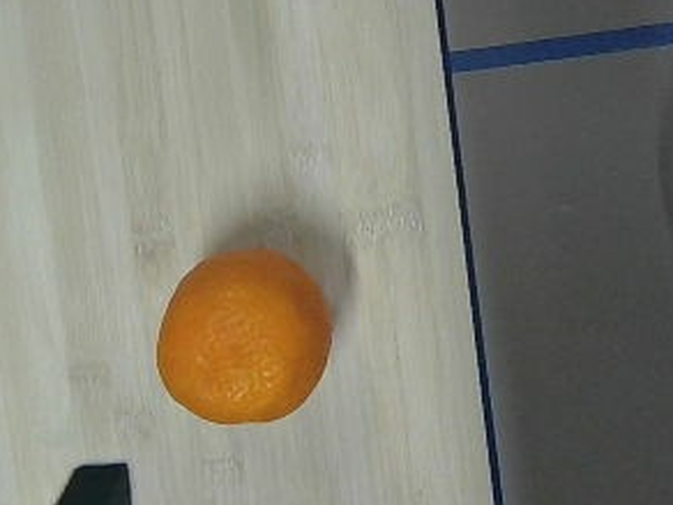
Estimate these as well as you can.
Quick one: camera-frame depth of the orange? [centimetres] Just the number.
41.9

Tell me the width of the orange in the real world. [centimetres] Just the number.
7.0

